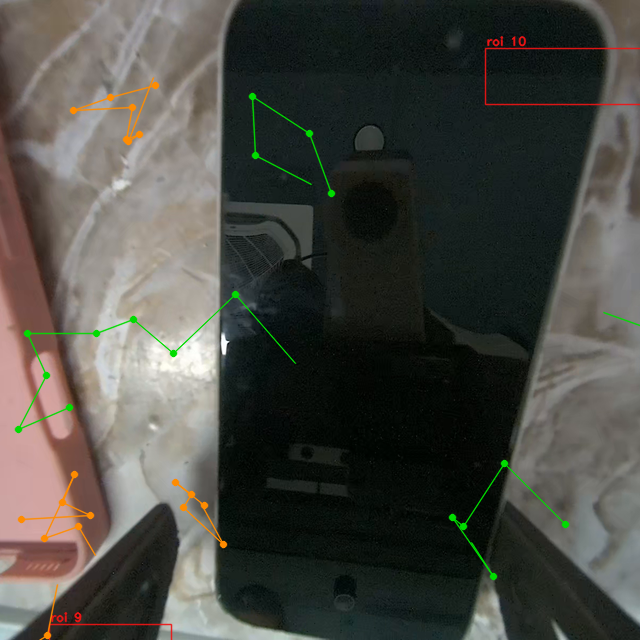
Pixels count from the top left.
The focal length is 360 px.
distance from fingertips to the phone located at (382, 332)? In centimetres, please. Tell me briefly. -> I'd put it at 5 cm.
